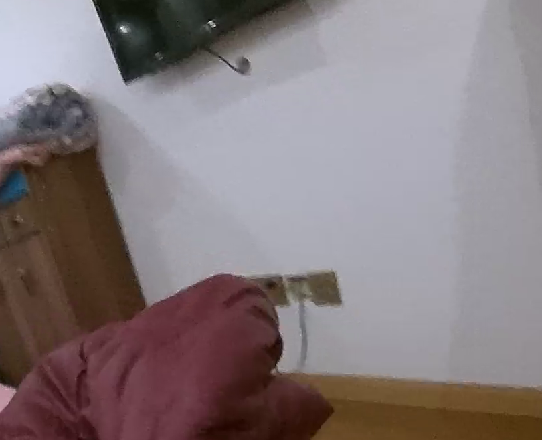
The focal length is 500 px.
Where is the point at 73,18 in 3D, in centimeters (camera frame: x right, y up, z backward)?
(-57.2, 66.6, -139.7)

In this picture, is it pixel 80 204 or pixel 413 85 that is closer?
pixel 413 85

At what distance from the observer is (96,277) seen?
1.431 meters

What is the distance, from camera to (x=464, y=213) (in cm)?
92.6

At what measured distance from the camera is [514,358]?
0.913 metres

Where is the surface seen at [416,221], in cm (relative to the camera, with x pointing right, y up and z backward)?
(29.6, 0.8, -98.9)

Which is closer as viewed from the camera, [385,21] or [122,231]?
[385,21]

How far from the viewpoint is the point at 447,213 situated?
3.106ft

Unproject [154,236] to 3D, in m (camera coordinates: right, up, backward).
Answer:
(-0.342, -0.045, -1.445)

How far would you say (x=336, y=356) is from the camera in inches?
46.29

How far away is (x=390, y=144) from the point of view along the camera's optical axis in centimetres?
98.3

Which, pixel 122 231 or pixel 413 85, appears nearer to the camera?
pixel 413 85

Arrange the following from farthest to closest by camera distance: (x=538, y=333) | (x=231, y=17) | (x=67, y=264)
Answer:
(x=67, y=264), (x=231, y=17), (x=538, y=333)

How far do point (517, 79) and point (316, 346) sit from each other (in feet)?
2.563

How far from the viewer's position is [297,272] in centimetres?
118.8

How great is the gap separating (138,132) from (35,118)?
0.293 m

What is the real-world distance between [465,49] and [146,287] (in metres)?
1.159

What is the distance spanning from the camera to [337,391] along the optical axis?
1.172 metres

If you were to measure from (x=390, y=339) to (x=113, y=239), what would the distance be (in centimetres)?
88.8

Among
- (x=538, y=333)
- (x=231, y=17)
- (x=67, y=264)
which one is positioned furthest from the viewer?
(x=67, y=264)

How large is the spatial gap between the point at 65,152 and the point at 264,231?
0.651m

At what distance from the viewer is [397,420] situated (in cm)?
102.4

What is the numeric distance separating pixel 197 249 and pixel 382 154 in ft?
1.981
